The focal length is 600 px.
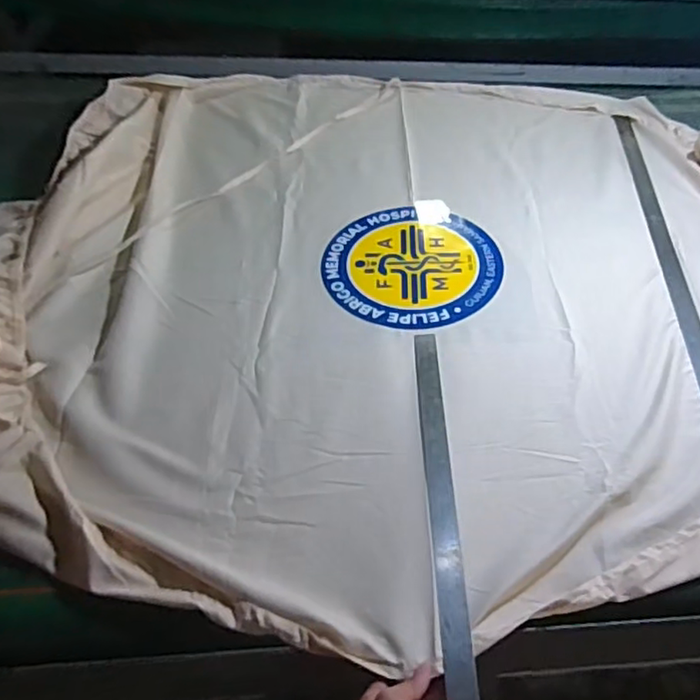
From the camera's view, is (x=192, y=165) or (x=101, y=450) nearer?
(x=101, y=450)

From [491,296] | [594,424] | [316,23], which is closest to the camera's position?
[594,424]

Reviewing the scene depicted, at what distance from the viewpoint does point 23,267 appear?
3.329ft

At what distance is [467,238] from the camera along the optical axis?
3.407ft

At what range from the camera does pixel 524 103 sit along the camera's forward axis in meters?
1.31

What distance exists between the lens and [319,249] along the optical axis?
41.08 inches

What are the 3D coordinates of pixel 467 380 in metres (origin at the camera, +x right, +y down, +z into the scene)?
(0.168, 0.043, 0.830)

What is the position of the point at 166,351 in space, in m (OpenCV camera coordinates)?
(-0.246, 0.006, 0.924)

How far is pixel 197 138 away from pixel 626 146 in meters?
0.85

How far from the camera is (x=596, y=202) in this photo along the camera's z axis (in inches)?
41.33

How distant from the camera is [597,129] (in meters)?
1.21

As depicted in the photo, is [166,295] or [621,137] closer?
[166,295]

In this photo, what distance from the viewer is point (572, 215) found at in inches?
40.80

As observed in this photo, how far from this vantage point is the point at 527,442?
75.6cm

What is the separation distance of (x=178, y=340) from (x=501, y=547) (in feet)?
1.80

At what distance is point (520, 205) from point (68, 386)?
0.77 m

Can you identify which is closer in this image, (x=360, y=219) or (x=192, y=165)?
(x=360, y=219)

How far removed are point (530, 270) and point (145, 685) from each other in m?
1.10

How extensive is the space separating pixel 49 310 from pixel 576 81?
1.21 m

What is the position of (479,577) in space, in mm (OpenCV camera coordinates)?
(139, 245, 618)

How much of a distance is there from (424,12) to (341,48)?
1.056 ft

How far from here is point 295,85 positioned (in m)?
1.41

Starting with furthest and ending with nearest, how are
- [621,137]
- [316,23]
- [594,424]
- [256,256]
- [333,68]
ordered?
[316,23] → [333,68] → [621,137] → [256,256] → [594,424]
